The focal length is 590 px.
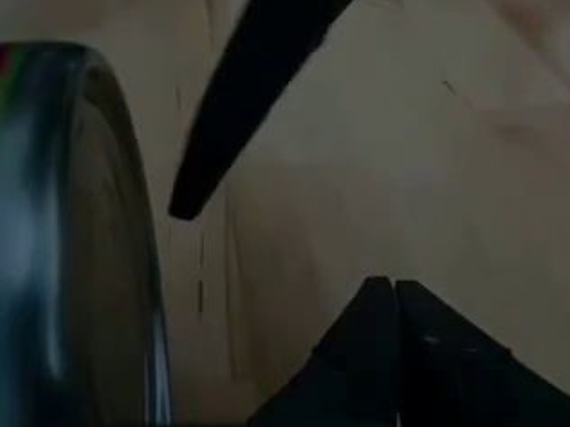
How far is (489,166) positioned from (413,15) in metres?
0.11

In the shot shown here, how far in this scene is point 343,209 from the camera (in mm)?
168

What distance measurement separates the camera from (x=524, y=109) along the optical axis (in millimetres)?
203

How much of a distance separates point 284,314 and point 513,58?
6.16 inches

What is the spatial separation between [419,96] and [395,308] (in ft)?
0.45

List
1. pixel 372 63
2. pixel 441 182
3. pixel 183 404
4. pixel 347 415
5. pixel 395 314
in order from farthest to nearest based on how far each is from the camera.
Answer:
1. pixel 372 63
2. pixel 441 182
3. pixel 183 404
4. pixel 395 314
5. pixel 347 415

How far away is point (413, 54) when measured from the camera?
9.19 inches

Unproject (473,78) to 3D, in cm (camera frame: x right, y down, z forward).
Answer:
(7.3, -5.2, 21.9)

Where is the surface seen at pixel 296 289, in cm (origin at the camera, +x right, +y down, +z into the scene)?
(0.3, 1.9, 14.7)

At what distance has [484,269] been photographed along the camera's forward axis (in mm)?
149

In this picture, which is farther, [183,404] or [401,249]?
[401,249]

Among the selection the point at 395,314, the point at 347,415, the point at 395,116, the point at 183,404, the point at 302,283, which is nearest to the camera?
the point at 347,415

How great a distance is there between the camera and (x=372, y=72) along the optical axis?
0.22 metres

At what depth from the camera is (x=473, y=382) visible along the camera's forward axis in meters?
0.07

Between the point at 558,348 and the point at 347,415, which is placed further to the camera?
the point at 558,348

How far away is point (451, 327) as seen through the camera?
0.08 meters

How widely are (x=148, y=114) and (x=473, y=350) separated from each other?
0.523 feet

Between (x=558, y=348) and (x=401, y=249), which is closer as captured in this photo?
(x=558, y=348)

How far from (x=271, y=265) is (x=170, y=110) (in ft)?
0.27

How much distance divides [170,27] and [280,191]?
0.12m

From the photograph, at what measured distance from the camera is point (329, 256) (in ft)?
0.51

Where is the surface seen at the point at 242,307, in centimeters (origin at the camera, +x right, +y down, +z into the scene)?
(-1.0, 2.3, 14.4)

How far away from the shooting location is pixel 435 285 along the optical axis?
0.15 metres
